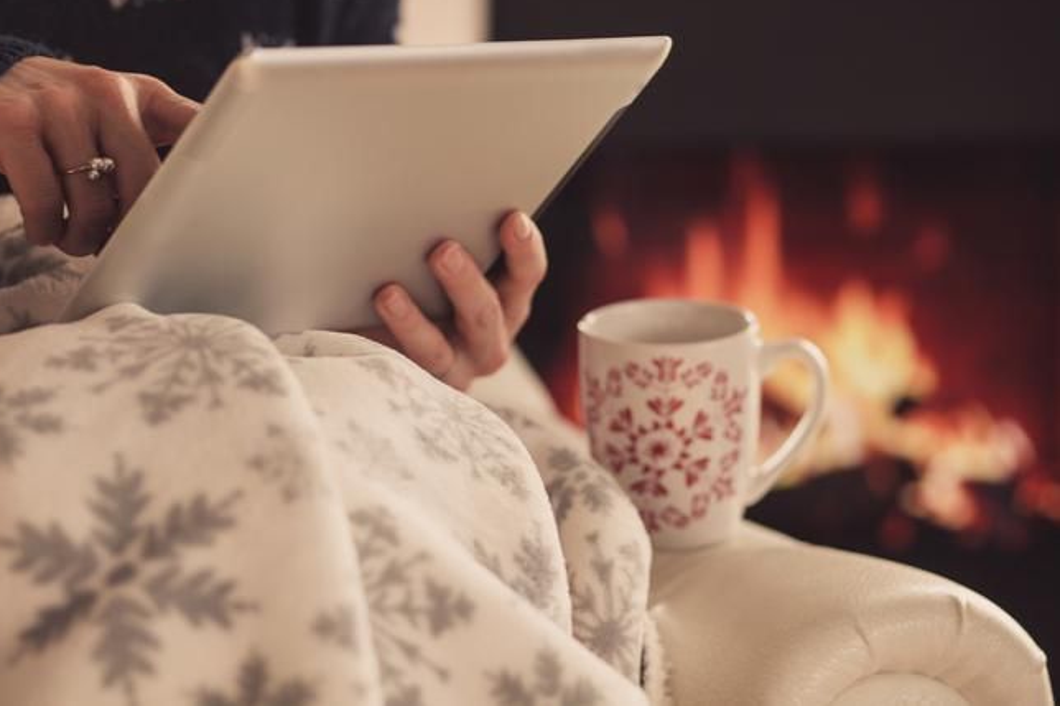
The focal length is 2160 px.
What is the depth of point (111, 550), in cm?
74.3
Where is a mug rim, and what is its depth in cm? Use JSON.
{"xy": [672, 303], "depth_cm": 106.7}
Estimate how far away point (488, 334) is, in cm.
103.9
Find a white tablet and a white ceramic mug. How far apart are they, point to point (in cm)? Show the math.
White tablet: at (359, 176), depth ~ 87.4 cm
White ceramic mug: at (687, 412), depth ~ 99.9 cm
Gap in the image plane ~ 17.7 cm
Depth gap = 99.9 - 87.4 = 12.5 cm
Straight-line distance = sqrt(gap in the image plane**2 + depth gap**2) = sqrt(17.7**2 + 12.5**2) = 21.7 cm
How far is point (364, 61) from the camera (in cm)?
80.4
